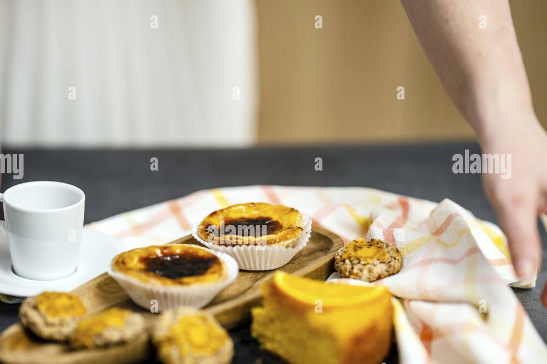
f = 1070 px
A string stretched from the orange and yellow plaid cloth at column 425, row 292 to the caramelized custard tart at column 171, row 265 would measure 17.6 centimeters.
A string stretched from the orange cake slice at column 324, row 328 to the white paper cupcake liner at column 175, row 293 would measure 10.7 centimeters.
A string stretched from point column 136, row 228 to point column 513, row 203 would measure 35.3 centimeters.
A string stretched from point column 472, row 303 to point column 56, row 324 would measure 27.3 centimeters.
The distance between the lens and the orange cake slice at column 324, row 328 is 66.7 centimeters.
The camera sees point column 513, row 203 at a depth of 67.0 centimeters.
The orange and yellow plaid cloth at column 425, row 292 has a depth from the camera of 73.7 centimeters.
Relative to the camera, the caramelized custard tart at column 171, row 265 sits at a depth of 74.1 centimeters.
